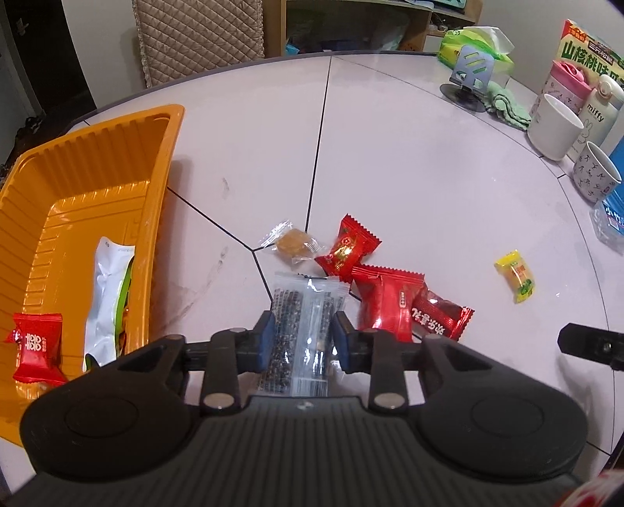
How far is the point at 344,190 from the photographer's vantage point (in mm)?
263

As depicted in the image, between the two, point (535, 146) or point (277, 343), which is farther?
point (535, 146)

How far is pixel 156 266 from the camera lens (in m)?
0.211

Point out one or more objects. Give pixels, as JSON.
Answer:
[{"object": "clear sesame-bar packet", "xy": [302, 328]}]

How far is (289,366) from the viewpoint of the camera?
0.143m

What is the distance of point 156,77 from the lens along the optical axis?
78.6cm

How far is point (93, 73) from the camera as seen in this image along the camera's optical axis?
0.823 m

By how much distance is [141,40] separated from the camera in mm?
661

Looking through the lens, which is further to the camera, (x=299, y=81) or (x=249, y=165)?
(x=299, y=81)

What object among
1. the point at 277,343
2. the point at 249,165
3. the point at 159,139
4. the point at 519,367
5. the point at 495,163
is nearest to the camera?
the point at 277,343

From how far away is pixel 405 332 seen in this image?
0.161m

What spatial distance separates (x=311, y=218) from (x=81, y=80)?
9.452 feet

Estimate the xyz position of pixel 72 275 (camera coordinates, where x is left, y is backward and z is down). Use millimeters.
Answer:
(210, -200, 26)

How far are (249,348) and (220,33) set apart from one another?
41.02 inches

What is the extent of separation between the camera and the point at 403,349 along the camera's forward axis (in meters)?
0.094

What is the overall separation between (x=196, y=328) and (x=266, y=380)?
0.244 feet

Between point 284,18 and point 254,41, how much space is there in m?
0.189

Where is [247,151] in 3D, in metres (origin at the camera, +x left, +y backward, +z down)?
(0.059, -0.288, -0.100)
